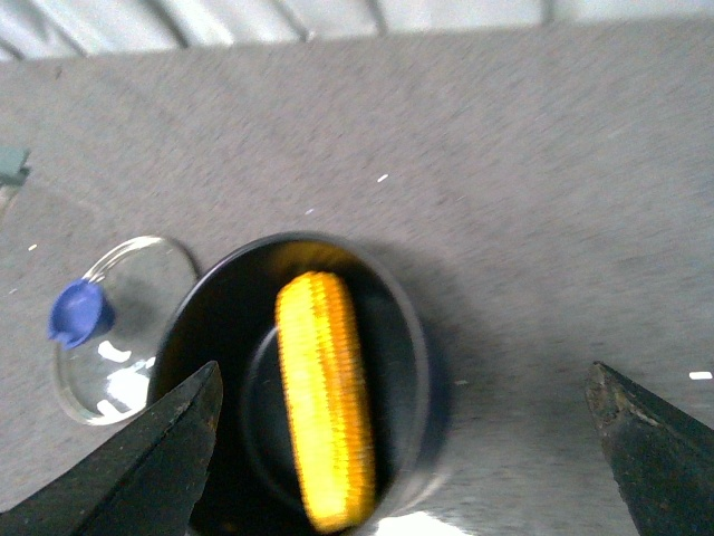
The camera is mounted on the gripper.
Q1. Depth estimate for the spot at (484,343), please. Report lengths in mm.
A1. 279

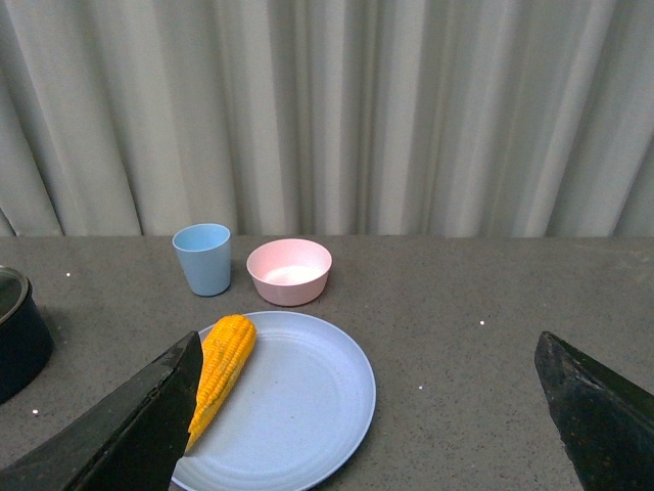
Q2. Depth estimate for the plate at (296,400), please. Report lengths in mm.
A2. 414

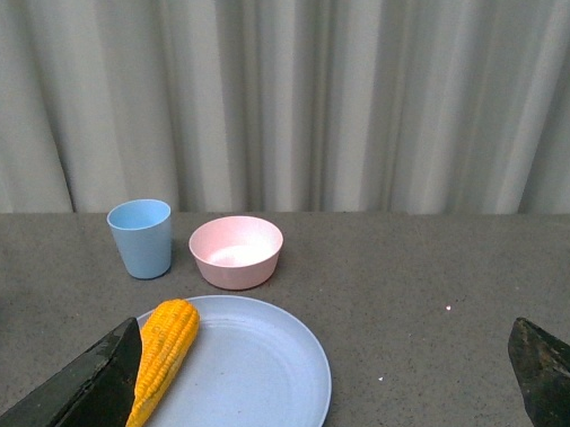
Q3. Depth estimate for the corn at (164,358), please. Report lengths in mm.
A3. 400

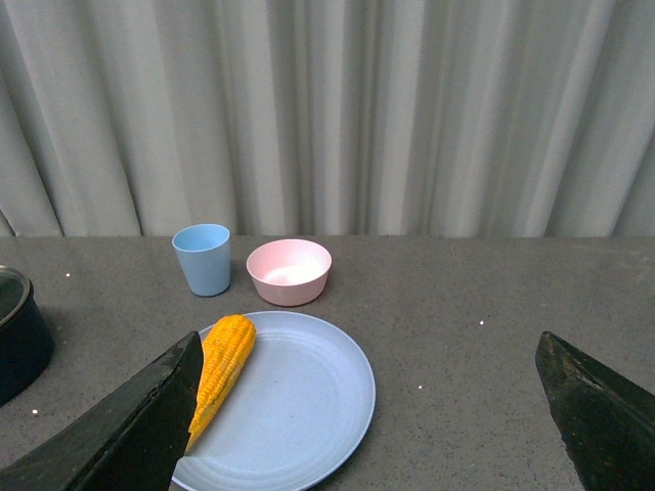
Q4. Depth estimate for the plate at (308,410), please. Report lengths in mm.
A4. 403

